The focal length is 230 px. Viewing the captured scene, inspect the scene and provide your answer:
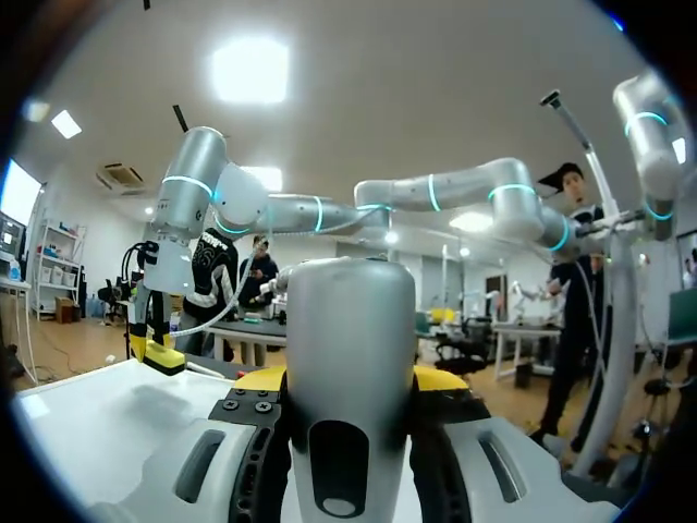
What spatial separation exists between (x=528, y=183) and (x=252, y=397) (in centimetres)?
60.0

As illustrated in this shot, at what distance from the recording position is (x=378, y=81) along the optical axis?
141.6 centimetres

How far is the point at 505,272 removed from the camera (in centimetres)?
460.9

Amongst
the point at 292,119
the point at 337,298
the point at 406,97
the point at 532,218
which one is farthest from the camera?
the point at 292,119

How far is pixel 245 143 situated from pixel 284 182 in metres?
0.979

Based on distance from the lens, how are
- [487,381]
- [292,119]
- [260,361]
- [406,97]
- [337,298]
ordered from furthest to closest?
[487,381] → [260,361] → [292,119] → [406,97] → [337,298]

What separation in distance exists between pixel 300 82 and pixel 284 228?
1.761 metres

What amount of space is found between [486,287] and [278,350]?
15.099 feet

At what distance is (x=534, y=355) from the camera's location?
2.602m

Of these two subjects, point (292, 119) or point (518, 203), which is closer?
point (518, 203)

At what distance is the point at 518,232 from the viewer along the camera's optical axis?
0.434 meters

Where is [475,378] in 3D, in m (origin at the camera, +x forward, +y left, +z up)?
(2.742, -1.756, -1.583)

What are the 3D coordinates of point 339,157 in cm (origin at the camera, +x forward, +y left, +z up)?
(253.2, 17.7, 133.9)

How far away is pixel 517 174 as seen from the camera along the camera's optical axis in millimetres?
395

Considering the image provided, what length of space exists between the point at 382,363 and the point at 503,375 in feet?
12.408

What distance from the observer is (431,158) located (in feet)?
7.831

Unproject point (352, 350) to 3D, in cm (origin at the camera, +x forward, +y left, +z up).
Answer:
(7.1, 0.1, -2.6)

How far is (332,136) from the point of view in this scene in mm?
2166

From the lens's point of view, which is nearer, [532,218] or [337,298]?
[337,298]

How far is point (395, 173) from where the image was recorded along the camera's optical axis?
9.181ft

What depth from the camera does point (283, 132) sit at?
6.789 ft

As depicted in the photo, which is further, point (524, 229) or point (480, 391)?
point (480, 391)

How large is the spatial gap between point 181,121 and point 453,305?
582.8 cm
